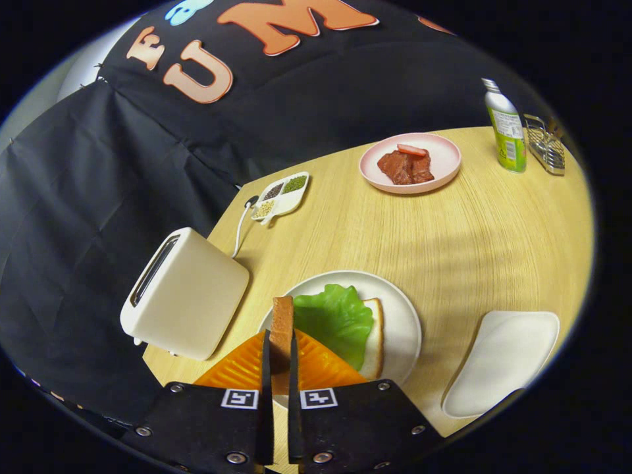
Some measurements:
the leafy greens at (334, 320) distance from pixel (112, 235): 97.2cm
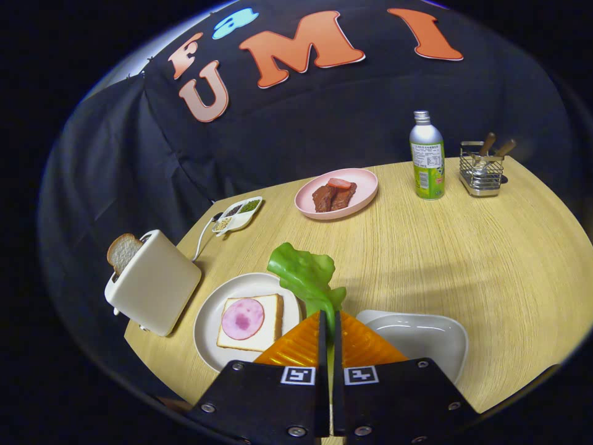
the plate at (208, 321) distance from the greens at (306, 276): 26.4cm
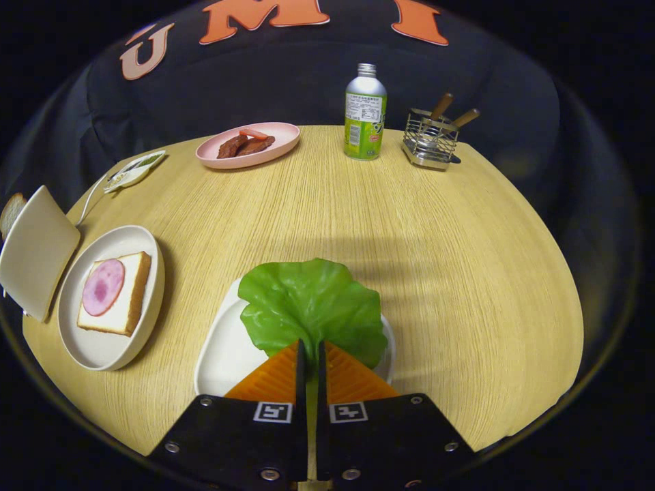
pixel (175, 260) distance from the leafy greens at (310, 310): 17.5cm
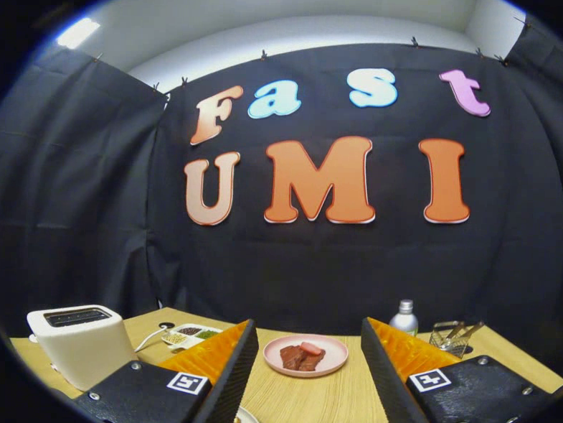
pixel (271, 72) distance from the pink plate at (337, 355): 130.3cm
